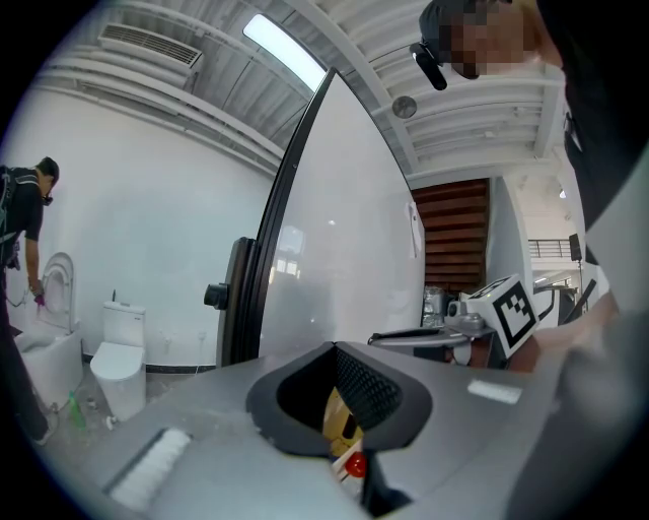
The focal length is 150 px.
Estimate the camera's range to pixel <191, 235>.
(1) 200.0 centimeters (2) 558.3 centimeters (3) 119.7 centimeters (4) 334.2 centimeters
(3)
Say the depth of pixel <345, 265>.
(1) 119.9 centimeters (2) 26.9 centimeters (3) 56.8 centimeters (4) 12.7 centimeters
(2)
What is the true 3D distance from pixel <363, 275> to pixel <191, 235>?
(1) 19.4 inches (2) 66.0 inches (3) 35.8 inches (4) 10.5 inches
(2)
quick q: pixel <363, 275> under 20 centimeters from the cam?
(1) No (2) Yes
(1)
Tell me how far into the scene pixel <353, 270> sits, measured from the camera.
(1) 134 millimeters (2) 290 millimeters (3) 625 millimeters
(2)
